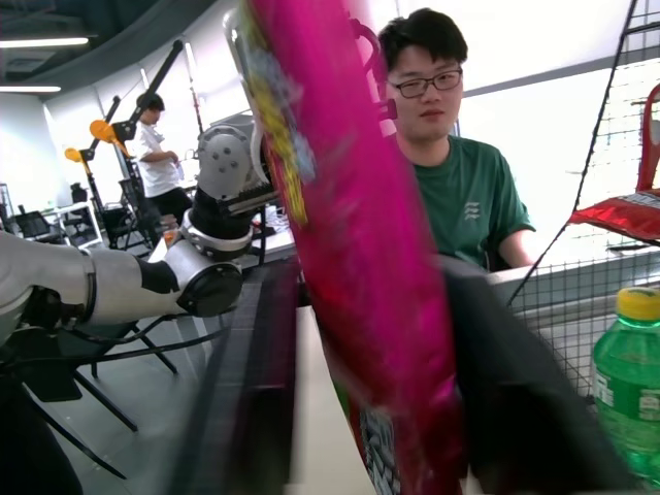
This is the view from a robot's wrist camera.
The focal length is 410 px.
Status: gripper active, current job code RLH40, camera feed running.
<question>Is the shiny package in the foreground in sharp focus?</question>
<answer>No, the package in the foreground is blurred.</answer>
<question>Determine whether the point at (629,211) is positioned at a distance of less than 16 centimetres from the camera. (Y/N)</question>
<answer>N</answer>
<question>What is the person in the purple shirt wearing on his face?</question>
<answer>Glasses, but his shirt is green</answer>
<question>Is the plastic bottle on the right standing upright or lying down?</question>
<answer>Standing upright</answer>
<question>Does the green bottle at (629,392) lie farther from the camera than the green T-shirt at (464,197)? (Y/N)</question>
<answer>N</answer>
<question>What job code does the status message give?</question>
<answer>The current job code is RLH40.</answer>
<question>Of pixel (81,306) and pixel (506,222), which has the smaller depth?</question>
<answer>pixel (81,306)</answer>
